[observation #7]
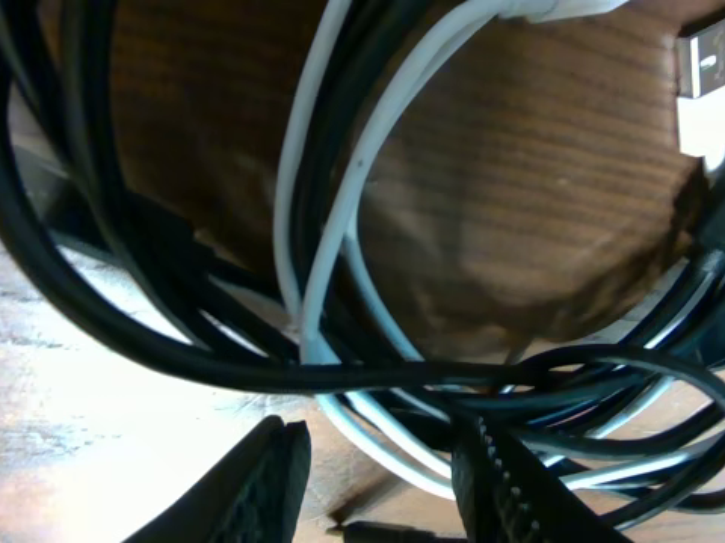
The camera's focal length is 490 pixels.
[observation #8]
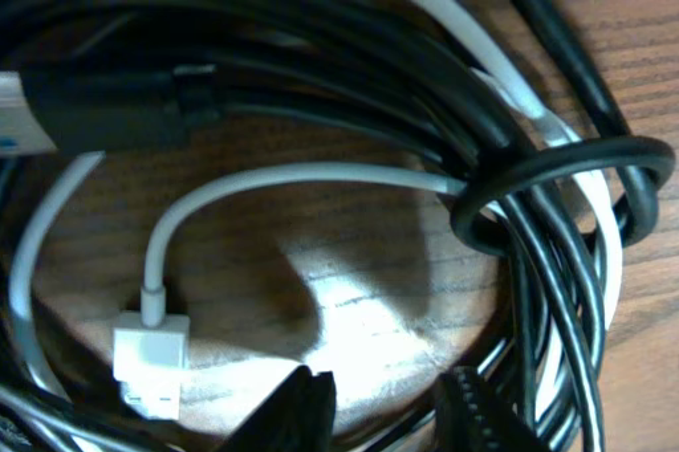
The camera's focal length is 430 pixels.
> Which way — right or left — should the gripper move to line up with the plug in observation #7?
right
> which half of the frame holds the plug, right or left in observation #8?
left
